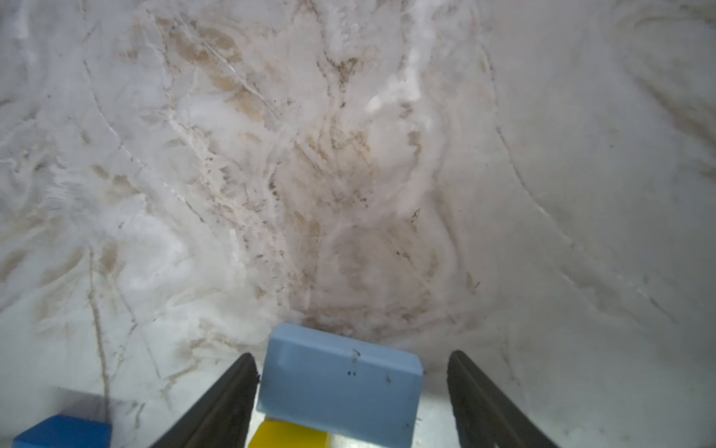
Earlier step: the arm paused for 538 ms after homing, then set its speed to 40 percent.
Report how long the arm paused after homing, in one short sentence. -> The arm paused for 538 ms after homing.
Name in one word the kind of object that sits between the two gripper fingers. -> Block
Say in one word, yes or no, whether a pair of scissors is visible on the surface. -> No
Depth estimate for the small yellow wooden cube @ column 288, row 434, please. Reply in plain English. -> Looking through the camera, the small yellow wooden cube @ column 288, row 434 is about 10.5 cm away.
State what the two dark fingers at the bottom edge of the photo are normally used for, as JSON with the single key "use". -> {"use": "grasping objects"}
